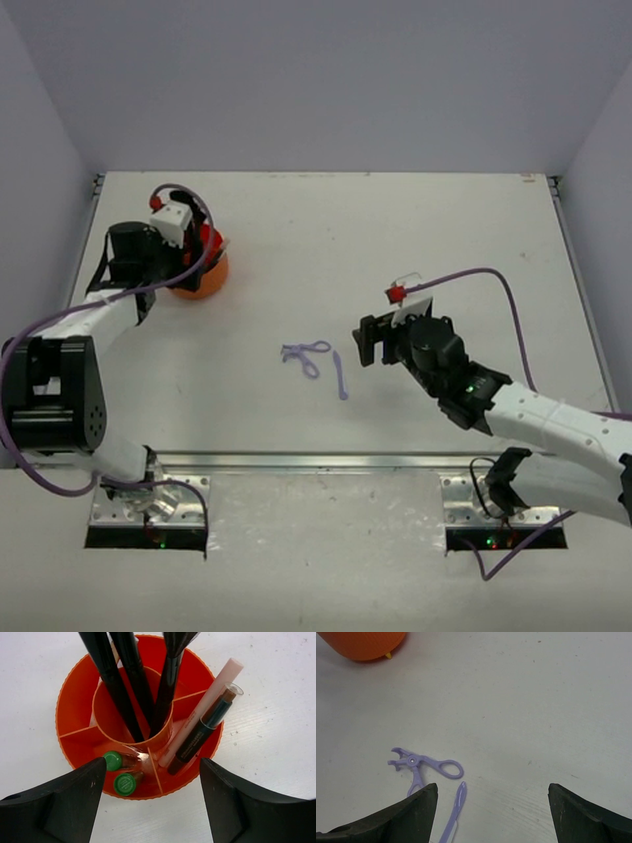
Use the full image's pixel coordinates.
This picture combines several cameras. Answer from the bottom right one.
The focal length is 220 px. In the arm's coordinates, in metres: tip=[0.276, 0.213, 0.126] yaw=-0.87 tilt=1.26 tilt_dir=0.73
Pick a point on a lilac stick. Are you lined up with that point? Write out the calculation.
Lilac stick: at (452, 823)
Spot straight below the gripper: (503, 818)
Error right in the image ~ -0.065 m
Error up in the image ~ -0.005 m
Image right, in the arm's axes = (cos(yaw), sin(yaw)) = (cos(-0.87), sin(-0.87)) = (0.645, -0.764)
Image up, in the arm's axes = (-sin(yaw), cos(yaw)) = (0.764, 0.645)
Move = error right * image right + error up * image up = -0.065 * (0.645, -0.764) + (-0.005) * (0.764, 0.645) = (-0.046, 0.046) m
New position = tip + move = (0.276, 0.213) + (-0.046, 0.046) = (0.230, 0.259) m
Length of the move = sqrt((-0.046)**2 + 0.046**2) = 0.065 m
Lined up (within 0.02 m)? 0.065 >= 0.02, so no
